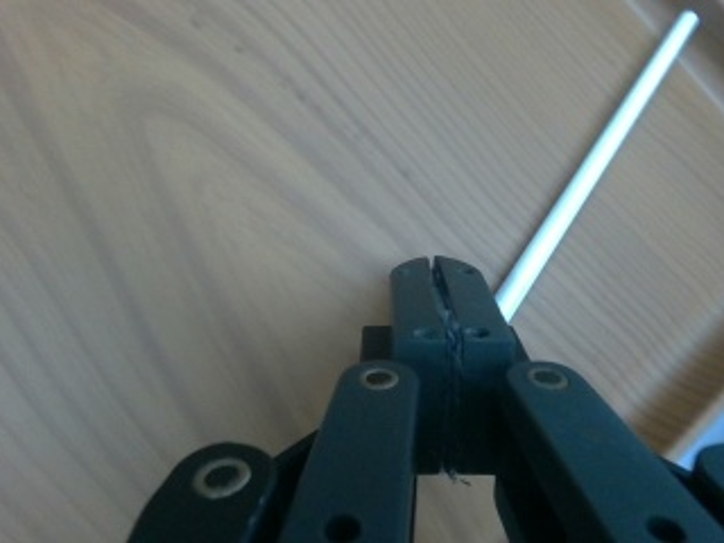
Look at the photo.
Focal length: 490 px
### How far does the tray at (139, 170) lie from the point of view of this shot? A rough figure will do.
Around 112 millimeters

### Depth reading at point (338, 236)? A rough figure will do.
Around 113 millimeters

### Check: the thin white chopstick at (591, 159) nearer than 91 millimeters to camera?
No

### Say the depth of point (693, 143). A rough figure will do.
Around 119 millimeters

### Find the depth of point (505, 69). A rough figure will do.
Around 119 millimeters

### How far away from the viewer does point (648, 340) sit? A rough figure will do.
Around 114 millimeters

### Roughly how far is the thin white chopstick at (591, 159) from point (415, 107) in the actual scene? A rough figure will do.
Around 45 millimeters

